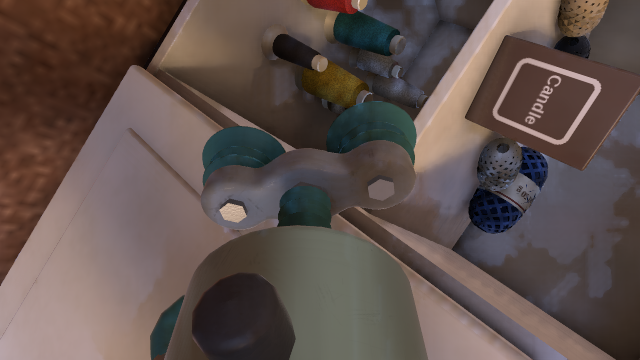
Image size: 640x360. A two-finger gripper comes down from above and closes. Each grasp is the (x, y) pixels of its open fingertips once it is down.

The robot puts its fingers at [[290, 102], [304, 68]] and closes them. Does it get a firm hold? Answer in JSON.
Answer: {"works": false, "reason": "finger_hits_object"}

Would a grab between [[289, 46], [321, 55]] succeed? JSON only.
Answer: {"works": true}

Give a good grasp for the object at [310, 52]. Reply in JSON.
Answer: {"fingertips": [[295, 83], [312, 25]]}

